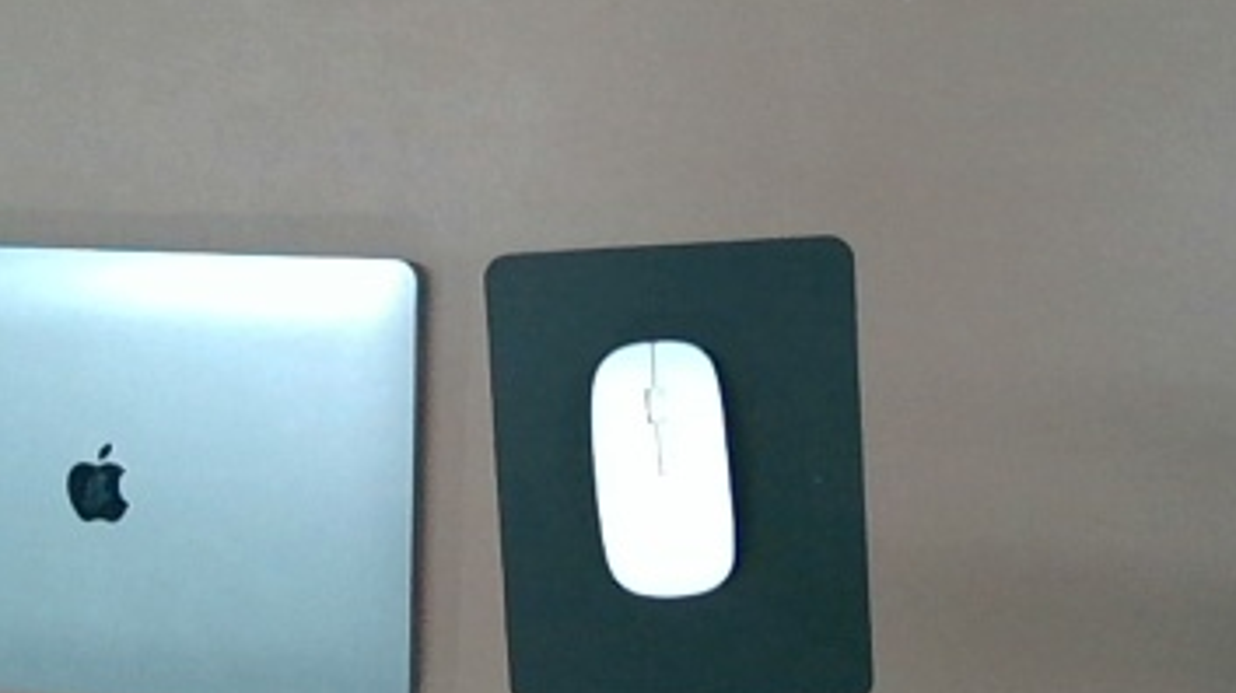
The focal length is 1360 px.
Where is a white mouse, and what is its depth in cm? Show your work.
Pixel: (660, 418)
Edges: (650, 340), (674, 598)
Span in pixels = sqrt((674 - 650)^2 + (598 - 340)^2) = 259 px
Real span ≈ 11.3 cm
Distance = focal length * real span / span in pixels = 1360 * 11.3 / 259 = 59.3 cm
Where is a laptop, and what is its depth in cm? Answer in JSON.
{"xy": [106, 474], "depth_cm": 63.1}
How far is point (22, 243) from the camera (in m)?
0.636
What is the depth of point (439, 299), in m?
0.616
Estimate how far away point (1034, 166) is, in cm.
58.3
